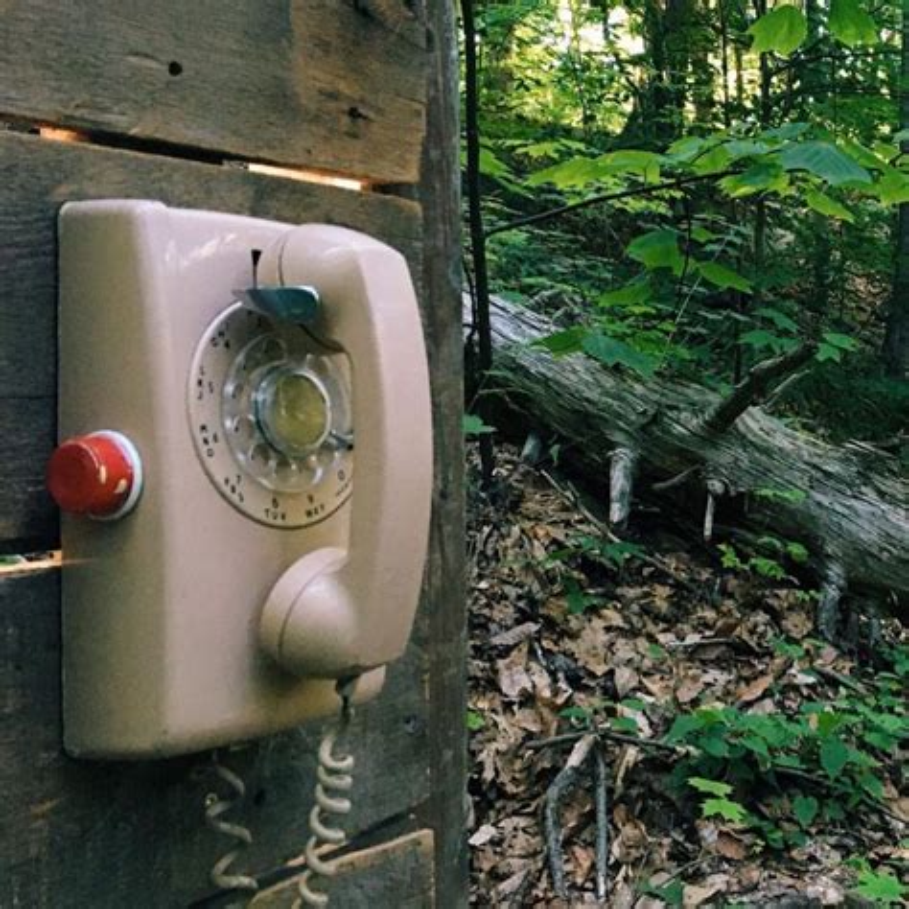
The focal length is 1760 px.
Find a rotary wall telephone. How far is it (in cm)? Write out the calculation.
Position in the image: (233, 474)
Edge pixels: (213, 746), (244, 217)
Size in pixels = √((244 − 213)² + (746 − 217)²) = 530 px
Physical size ≈ 21.0 cm
Depth = focal length × physical size ÷ size in pixels = 1760 × 21.0 ÷ 530 = 69.7 cm
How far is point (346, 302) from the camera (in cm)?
70.8
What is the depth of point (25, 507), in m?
0.689
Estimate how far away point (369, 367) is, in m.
0.710
